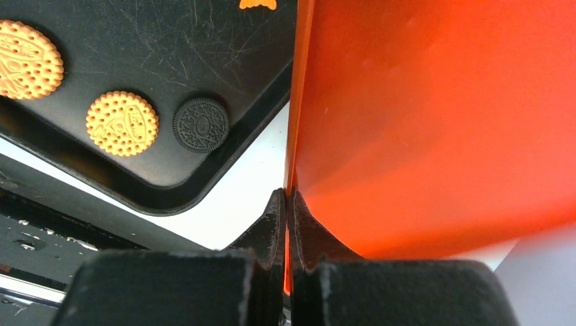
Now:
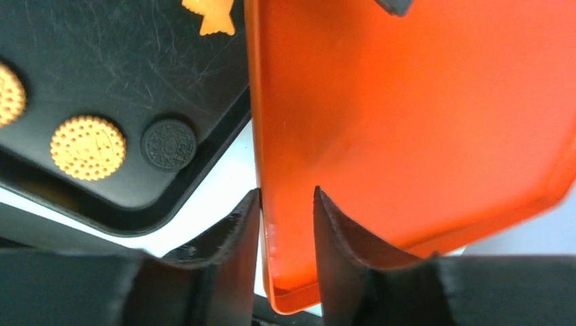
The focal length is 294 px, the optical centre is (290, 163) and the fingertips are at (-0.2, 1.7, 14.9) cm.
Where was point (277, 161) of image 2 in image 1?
[312, 150]
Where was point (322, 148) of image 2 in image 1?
[366, 142]
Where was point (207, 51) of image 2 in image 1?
[246, 27]
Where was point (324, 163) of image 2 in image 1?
[367, 158]
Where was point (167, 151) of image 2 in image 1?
[199, 131]
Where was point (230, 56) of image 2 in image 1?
[270, 32]
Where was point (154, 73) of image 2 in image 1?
[190, 48]
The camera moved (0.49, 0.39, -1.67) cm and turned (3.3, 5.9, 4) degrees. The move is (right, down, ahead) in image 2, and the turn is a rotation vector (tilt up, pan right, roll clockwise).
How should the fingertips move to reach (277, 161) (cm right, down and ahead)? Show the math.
Same point in image 1: (312, 150)
Lens distortion: small
Corrected for the turn = (312, 150) rotated by (-3.3, -5.9, -4) degrees = (281, 167)
Parallax in y = 167 − 161 = 6 px, too small to triangulate
Estimated depth ≈ 16.4 cm
Right of the camera = (x − centre x) × depth ÷ focal length = (277 − 290) × 16.4 ÷ 294 = -0.7 cm
Down from the camera = (y − centre y) × depth ÷ focal length = (161 − 163) × 16.4 ÷ 294 = -0.1 cm
Offset = (right, down, depth) − fingertips = (-0.7, -0.1, 16.4) − (-0.2, 1.7, 14.9) = (-0.5, -1.8, 1.5) cm
If I closed now, would that point be between the fingertips? no
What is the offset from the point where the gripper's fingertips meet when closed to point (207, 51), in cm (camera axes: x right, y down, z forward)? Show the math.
Same point in image 1: (246, 27)
Lens distortion: small
Corrected for the turn = (246, 27) rotated by (-3.3, -5.9, -4) degrees = (207, 49)
Parallax in y = 49 − 51 = -2 px, too small to triangulate
Estimated depth ≈ 25.2 cm
Right of the camera = (x − centre x) × depth ÷ focal length = (207 − 290) × 25.2 ÷ 294 = -7.1 cm
Down from the camera = (y − centre y) × depth ÷ focal length = (51 − 163) × 25.2 ÷ 294 = -9.6 cm
Offset = (right, down, depth) − fingertips = (-7.1, -9.6, 25.2) − (-0.2, 1.7, 14.9) = (-6.9, -11.3, 10.3) cm
If I closed now, would that point be between the fingertips? no
